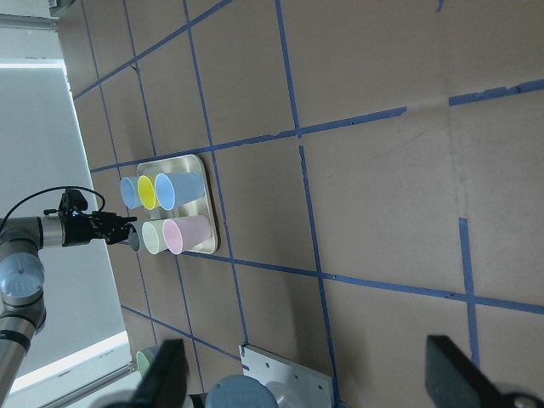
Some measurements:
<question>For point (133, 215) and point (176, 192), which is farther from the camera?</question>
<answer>Comparing point (176, 192) and point (133, 215), the more distant object is point (133, 215).</answer>
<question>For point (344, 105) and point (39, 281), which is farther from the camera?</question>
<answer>Comparing point (39, 281) and point (344, 105), the more distant object is point (39, 281).</answer>
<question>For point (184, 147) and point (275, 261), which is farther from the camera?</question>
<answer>Comparing point (275, 261) and point (184, 147), the more distant object is point (184, 147).</answer>
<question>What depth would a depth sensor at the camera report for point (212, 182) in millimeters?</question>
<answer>The camera's distance to point (212, 182) comes out to 825 mm.</answer>
